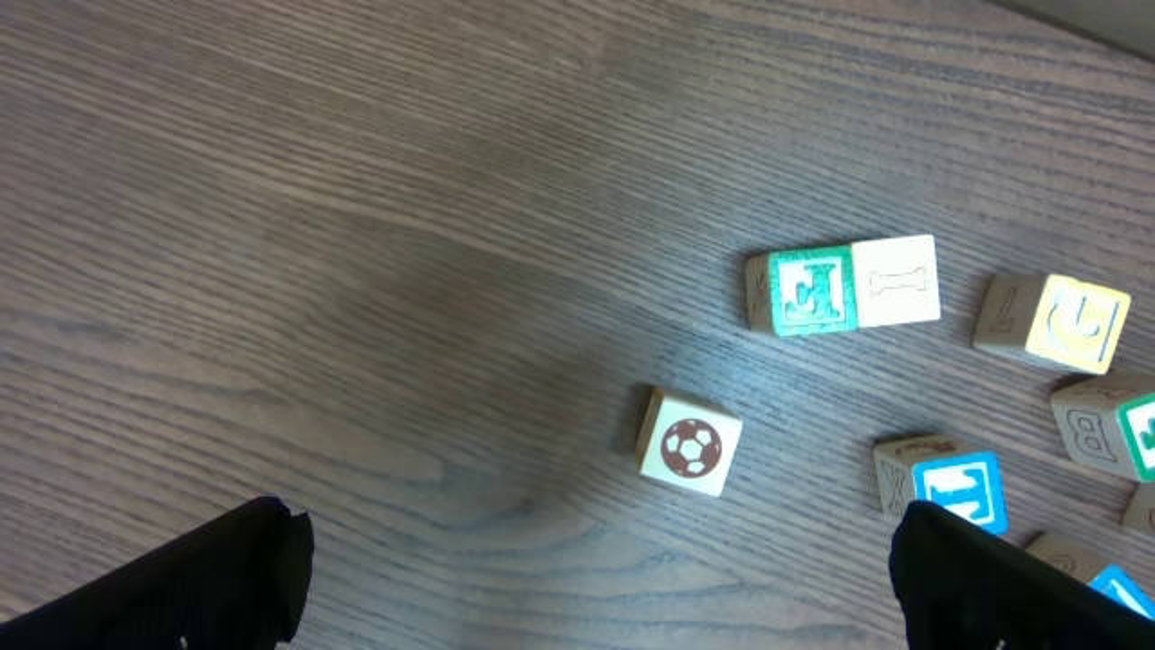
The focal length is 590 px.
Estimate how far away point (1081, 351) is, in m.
0.208
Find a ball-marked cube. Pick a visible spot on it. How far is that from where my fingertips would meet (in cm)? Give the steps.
Where the fingertips would meet: at (573, 535), depth ≈ 9.5 cm
Ball-marked cube: at (688, 441), depth ≈ 21.1 cm
Ahead = object depth - fingertip depth = 21.1 - 9.5 = 11.6 cm
Right of the fingertips ≈ 4.0 cm
Down from the fingertips ≈ 0.7 cm
Distance = sqrt(ahead^2 + right^2 + down^2) = sqrt(11.6^2 + 4.0^2 + 0.7^2) = 12.3 cm
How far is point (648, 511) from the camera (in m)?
0.242
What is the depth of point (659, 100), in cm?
23.9
